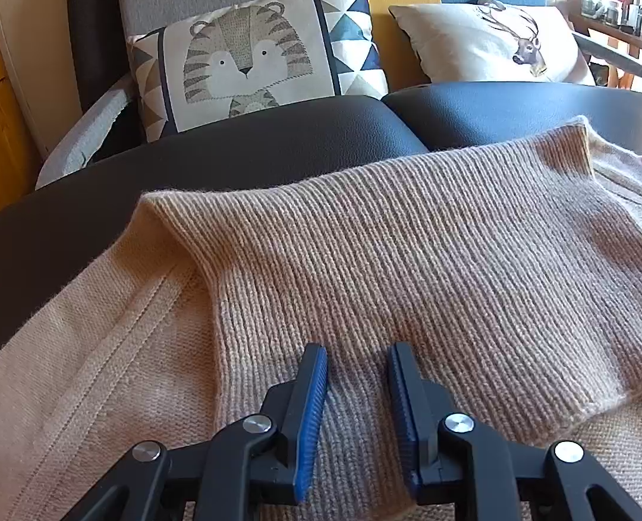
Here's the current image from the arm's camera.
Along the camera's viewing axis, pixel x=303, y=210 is 15.4 cm out.
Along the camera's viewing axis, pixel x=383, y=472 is 9.1 cm out.
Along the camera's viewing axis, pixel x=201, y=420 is 11.4 cm out.
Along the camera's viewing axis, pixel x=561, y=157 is 16.6 cm out.
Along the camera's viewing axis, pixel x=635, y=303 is 10.6 cm out.
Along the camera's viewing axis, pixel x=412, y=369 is 9.8 cm out.
